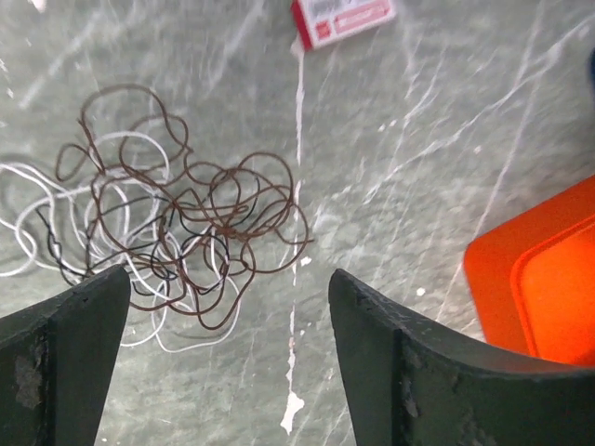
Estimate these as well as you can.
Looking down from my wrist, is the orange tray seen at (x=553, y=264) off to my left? no
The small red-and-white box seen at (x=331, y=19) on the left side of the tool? no
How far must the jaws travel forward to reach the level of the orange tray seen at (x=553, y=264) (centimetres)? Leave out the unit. 13.0
